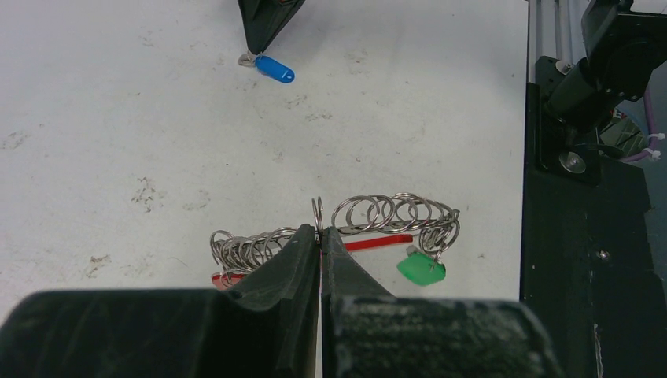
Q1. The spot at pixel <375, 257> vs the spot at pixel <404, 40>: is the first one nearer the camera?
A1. yes

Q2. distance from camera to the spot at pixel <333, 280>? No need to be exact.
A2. Somewhere near 3in.

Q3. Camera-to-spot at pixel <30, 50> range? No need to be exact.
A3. Depth: 15in.

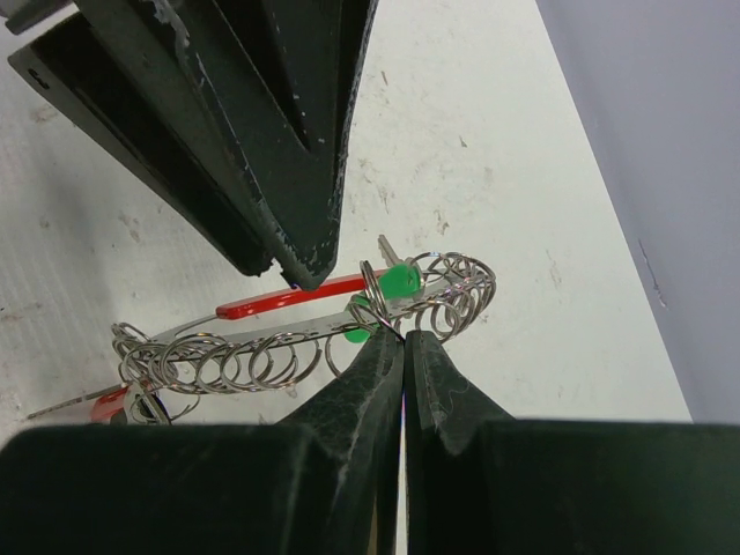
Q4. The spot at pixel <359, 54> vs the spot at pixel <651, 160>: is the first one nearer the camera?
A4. yes

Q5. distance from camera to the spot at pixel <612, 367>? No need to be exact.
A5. Somewhere near 20in.

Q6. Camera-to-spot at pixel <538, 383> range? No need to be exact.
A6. Depth: 16in.

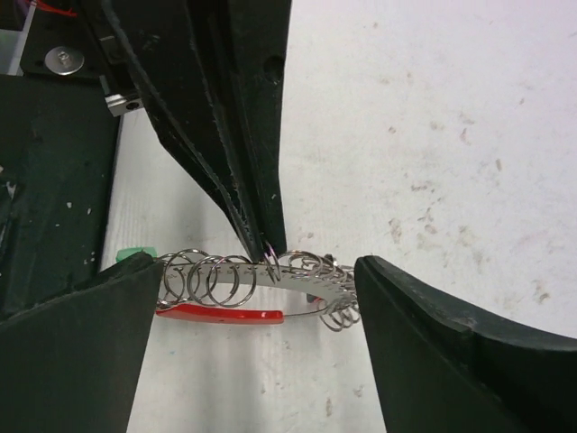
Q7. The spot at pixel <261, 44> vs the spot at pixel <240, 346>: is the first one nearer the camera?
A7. yes

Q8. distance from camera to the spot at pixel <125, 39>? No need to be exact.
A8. Somewhere near 4in.

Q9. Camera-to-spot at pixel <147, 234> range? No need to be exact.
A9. Depth: 11in.

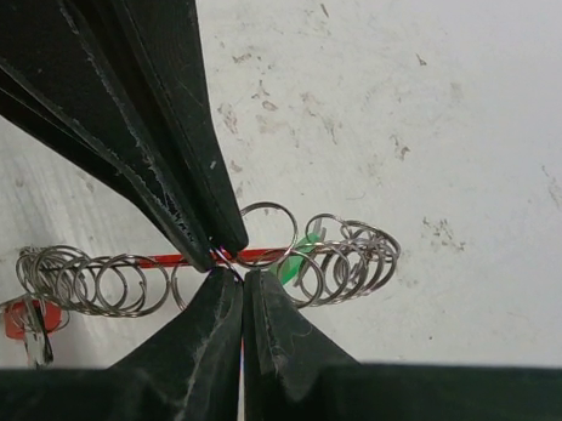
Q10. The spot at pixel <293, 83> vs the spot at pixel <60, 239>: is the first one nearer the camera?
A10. no

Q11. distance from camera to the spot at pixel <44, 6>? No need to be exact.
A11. Somewhere near 4in.

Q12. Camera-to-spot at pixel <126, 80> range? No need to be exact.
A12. Depth: 4in.

